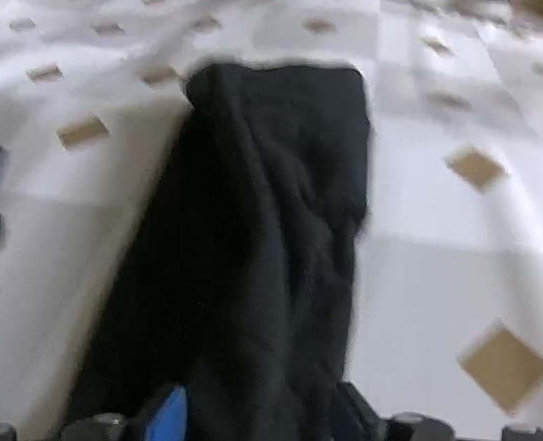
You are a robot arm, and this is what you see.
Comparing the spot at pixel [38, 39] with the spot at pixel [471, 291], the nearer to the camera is the spot at pixel [471, 291].
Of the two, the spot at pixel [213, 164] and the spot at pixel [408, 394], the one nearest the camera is the spot at pixel [408, 394].
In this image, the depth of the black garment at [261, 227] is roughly 27.1 centimeters.
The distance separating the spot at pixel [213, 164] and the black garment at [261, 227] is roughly 11.4 centimeters.
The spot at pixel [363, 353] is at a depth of 26.8 centimeters.
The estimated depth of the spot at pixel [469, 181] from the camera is 38.6 centimeters.
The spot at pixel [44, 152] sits 43.2 centimeters from the camera.
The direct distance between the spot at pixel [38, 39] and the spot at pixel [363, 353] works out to 71.5 centimeters.
